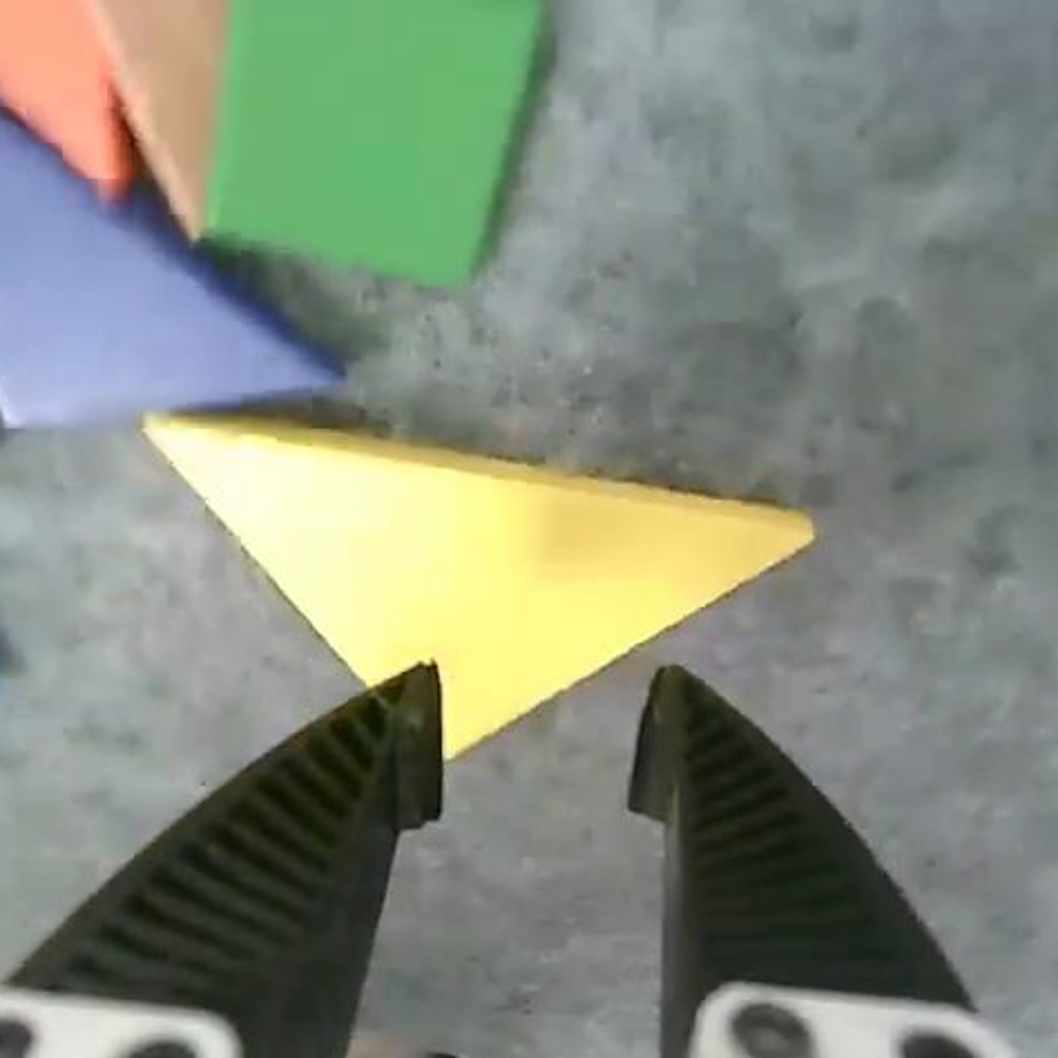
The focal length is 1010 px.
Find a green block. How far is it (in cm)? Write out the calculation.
Location: (369, 112)
Edges: (219, 110), (509, 145)
Apparent size = √((509 - 219)² + (145 - 110)²) = 292 px
Real size ≈ 3.4 cm
Distance from the camera = focal length × real size / apparent size = 1010 × 3.4 / 292 = 11.8 cm
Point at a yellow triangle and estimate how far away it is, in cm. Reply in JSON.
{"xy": [507, 574], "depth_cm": 14.6}
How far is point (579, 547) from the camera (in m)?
0.144
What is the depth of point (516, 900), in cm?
17.8
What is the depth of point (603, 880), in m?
0.175
